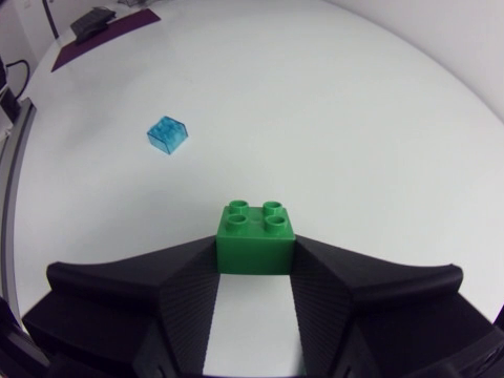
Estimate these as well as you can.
20 mm wide hole, the small green brick at x=258, y=236 pass or not
1: Yes
2: No
Answer: 2
